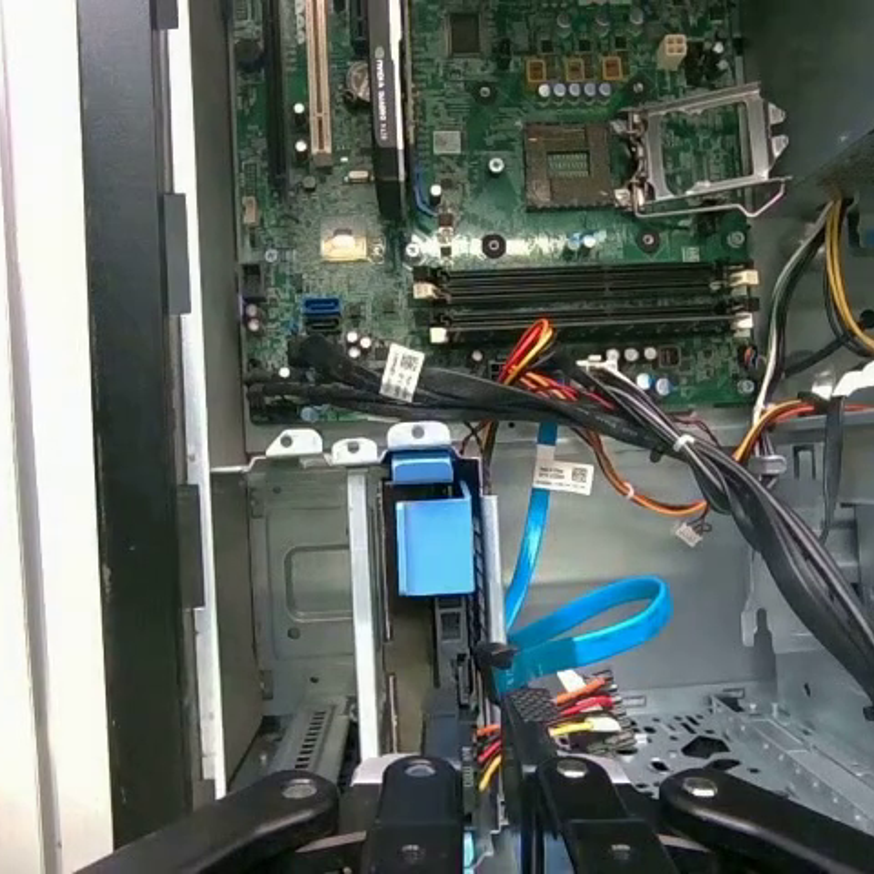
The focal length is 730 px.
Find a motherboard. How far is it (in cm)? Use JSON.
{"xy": [443, 153], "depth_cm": 34.5}
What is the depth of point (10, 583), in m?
0.35
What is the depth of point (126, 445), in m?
0.18
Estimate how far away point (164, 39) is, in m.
0.19
